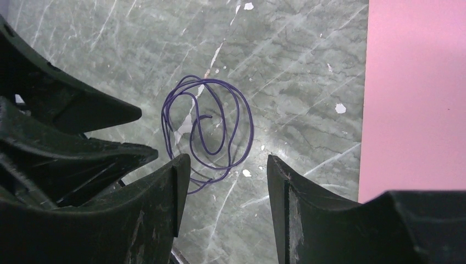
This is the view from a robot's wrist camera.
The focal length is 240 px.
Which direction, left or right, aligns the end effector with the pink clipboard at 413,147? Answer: Right
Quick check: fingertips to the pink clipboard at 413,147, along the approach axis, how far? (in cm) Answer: 0.5 centimeters
